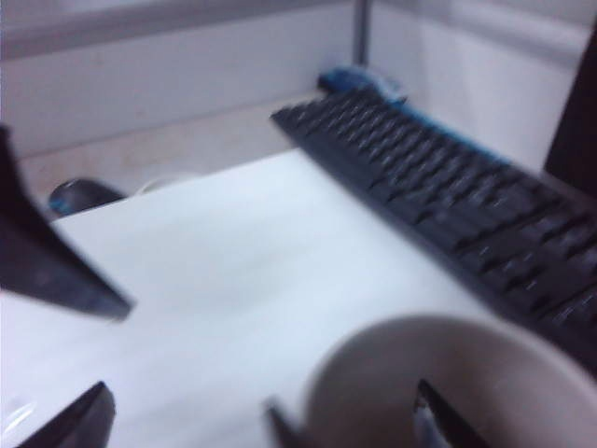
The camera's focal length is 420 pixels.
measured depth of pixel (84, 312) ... 17.1 cm.
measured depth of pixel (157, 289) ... 32.0 cm.
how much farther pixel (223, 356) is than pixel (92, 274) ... 10.6 cm.
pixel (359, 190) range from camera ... 37.8 cm.
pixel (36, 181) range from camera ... 53.6 cm.
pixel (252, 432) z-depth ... 23.2 cm.
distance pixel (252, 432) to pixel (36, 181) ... 46.3 cm.
